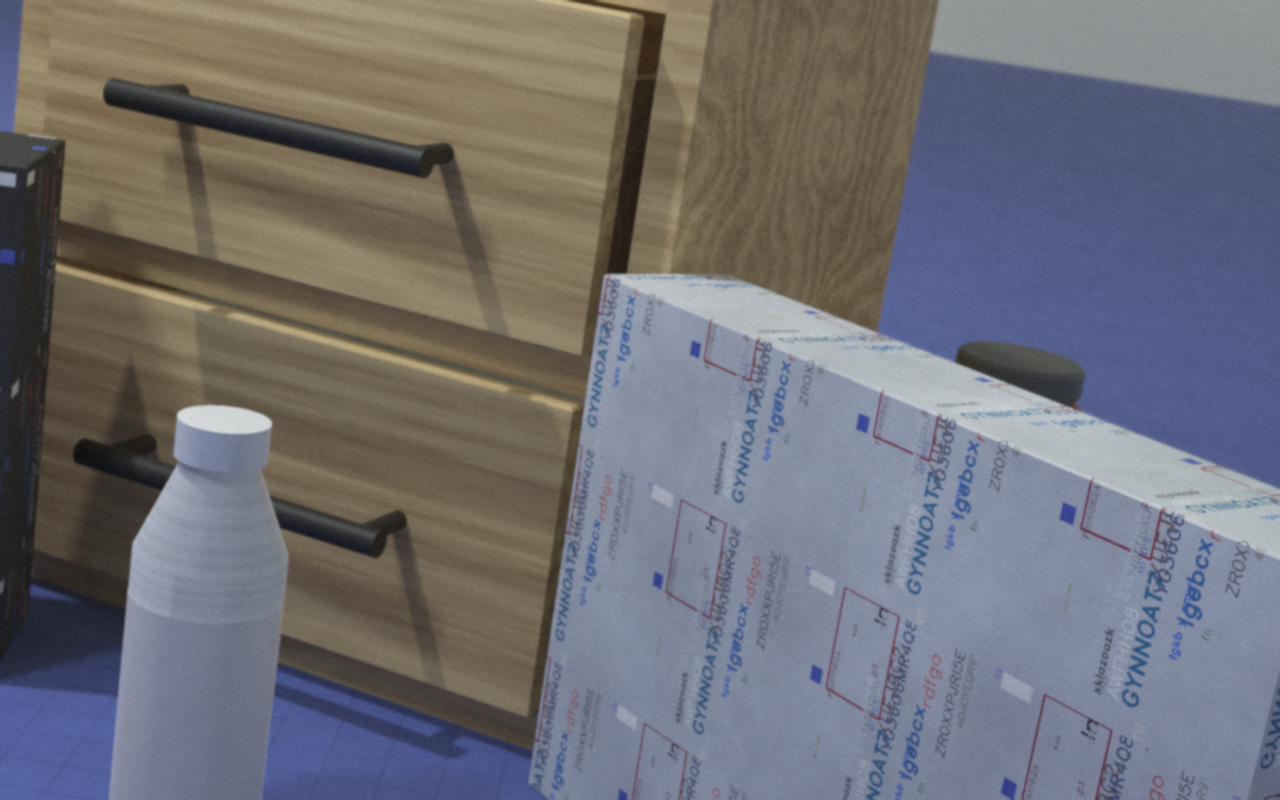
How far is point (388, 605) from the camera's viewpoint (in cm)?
80.1

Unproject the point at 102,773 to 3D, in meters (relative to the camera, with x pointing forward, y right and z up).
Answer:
(0.726, -0.193, -0.134)

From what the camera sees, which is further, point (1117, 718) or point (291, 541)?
point (291, 541)

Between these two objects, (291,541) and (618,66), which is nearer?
(618,66)

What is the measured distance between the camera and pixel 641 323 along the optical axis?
0.70 metres

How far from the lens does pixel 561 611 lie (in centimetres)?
74.7

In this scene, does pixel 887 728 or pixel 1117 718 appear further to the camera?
pixel 887 728

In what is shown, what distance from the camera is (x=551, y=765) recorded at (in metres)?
0.76

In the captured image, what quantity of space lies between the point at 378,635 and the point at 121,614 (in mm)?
134

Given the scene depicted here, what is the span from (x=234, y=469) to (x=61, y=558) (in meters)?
0.26

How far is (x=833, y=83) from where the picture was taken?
2.790ft

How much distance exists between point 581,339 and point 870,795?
21.1 centimetres

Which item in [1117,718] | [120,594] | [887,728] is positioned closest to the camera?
[1117,718]

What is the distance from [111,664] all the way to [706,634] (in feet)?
0.90

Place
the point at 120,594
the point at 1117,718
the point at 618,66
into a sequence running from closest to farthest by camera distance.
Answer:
1. the point at 1117,718
2. the point at 618,66
3. the point at 120,594

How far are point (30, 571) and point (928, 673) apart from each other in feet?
1.37

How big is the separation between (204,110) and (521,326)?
143mm

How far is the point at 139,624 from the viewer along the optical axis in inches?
25.63

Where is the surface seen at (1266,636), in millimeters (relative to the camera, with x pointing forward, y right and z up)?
(506, 157, -59)

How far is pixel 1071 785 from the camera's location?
0.56 metres

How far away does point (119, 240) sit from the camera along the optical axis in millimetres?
842

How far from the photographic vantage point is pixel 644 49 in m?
1.02

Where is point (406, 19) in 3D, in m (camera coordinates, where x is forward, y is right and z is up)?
(0.753, -0.087, 0.142)
